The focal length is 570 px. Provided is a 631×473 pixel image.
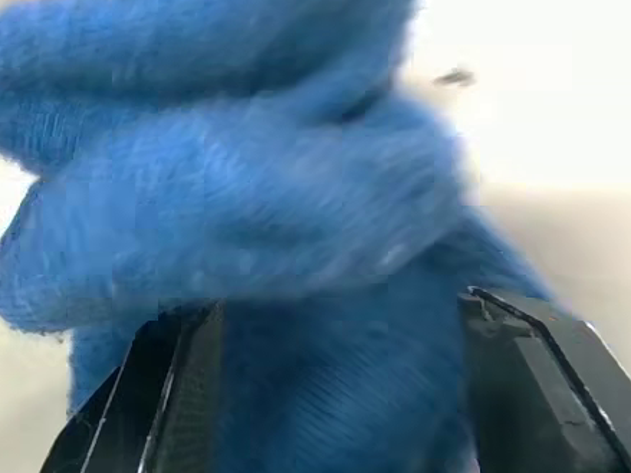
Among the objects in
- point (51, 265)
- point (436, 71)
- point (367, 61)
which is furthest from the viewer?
point (436, 71)

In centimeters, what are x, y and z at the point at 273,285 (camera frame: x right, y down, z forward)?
(-0.5, 0.6, 6.9)

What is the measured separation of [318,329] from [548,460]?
0.047 meters

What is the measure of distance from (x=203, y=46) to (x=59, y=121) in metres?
0.021

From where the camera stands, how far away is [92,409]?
6.6 cm

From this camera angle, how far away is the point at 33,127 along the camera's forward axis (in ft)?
0.239

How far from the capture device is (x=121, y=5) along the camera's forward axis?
2.84 inches

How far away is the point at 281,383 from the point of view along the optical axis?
0.337ft

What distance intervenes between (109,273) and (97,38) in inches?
1.22

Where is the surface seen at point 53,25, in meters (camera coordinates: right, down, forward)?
(-0.033, -0.027, 0.070)

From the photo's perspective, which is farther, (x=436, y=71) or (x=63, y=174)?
(x=436, y=71)

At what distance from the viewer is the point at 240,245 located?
2.53 inches

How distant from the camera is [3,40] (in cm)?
6.9

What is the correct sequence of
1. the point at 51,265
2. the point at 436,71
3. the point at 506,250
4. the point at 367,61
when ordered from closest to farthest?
1. the point at 51,265
2. the point at 367,61
3. the point at 506,250
4. the point at 436,71

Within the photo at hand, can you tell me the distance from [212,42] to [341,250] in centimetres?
3.2

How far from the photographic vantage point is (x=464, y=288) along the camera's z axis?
4.28 inches

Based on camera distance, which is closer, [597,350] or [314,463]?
[597,350]

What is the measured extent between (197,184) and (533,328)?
0.051 meters

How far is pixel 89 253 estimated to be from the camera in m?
0.062

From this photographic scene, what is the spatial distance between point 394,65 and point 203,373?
58mm

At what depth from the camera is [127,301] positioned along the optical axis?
0.065 m

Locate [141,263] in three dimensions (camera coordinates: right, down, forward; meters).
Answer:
(-0.019, 0.003, 0.062)

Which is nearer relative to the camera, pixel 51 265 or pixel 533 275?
pixel 51 265
